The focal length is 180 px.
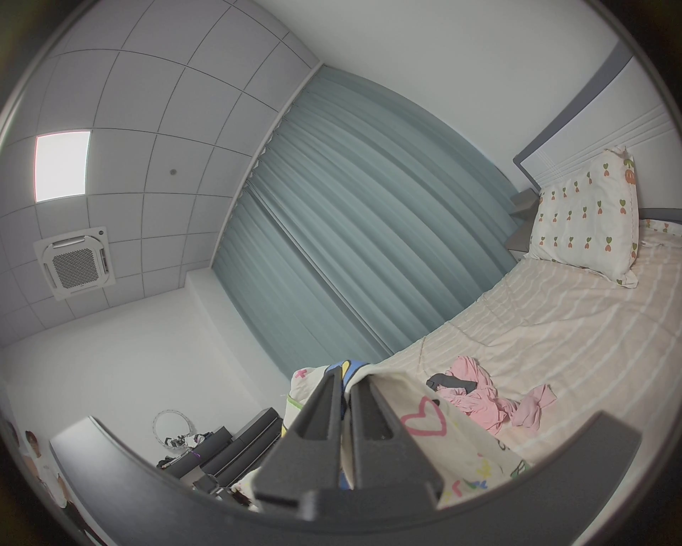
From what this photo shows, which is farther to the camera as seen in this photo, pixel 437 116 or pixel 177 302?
pixel 177 302

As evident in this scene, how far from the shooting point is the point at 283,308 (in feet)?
6.995

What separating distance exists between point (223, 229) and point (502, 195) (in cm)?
321.4

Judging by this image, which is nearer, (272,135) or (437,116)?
(437,116)

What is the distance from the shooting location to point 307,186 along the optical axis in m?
1.679

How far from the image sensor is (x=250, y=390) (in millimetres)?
2168

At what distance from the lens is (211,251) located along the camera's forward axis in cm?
255.4

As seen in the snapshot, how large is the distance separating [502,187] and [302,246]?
5.986 feet

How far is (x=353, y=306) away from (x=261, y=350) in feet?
5.585

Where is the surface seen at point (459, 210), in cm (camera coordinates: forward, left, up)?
(117.8, -88.5, 46.6)

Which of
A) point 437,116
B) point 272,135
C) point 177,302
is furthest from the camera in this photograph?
point 177,302

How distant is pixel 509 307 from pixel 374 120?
1.654m

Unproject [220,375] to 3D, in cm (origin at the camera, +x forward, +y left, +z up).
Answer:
(213.3, 172.2, -145.0)

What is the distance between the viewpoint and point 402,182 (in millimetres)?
1313

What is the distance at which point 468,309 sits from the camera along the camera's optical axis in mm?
958

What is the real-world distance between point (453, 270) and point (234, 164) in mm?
2483

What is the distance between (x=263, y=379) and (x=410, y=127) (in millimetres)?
3247

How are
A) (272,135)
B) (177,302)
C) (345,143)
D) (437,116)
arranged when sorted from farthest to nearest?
(177,302) → (272,135) → (345,143) → (437,116)

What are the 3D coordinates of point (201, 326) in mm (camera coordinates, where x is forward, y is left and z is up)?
(2402, 2186, -824)

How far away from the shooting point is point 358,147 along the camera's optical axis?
1.391 metres

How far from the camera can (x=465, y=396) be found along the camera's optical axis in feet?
1.370

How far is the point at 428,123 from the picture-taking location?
110.6 centimetres

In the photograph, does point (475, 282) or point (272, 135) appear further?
point (272, 135)
